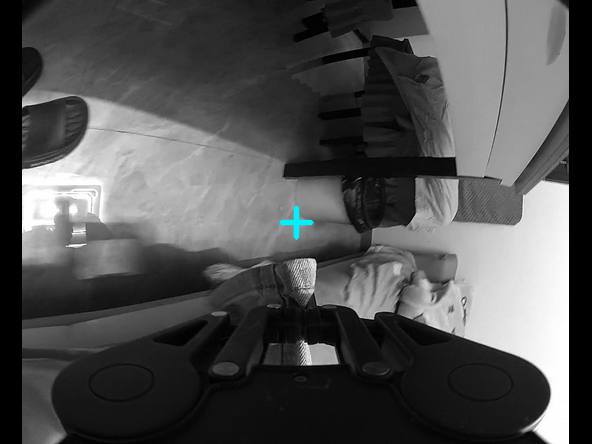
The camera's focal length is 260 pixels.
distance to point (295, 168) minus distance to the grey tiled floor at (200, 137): 24.1 cm
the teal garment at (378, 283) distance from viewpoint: 60.1 cm
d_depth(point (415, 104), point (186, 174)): 12.5 cm
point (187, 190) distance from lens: 54.8 cm
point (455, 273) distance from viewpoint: 106.0 cm
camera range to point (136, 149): 42.5 cm
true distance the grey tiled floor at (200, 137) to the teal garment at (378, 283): 56.7 cm
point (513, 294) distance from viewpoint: 88.6 cm
